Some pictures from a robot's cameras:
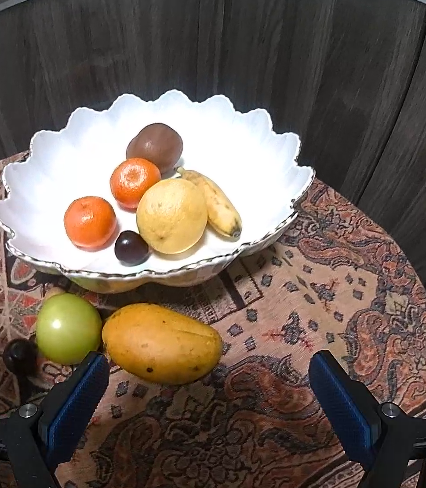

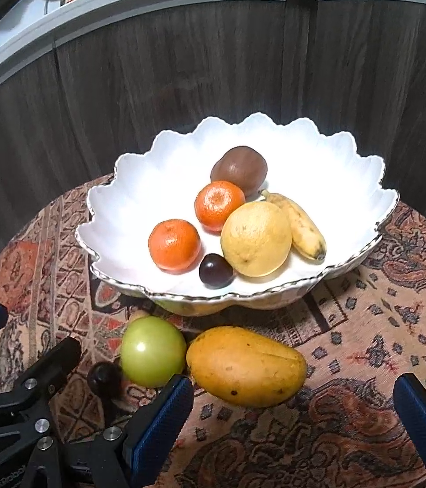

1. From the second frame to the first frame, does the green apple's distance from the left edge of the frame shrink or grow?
shrink
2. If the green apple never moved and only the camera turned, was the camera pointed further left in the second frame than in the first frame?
yes
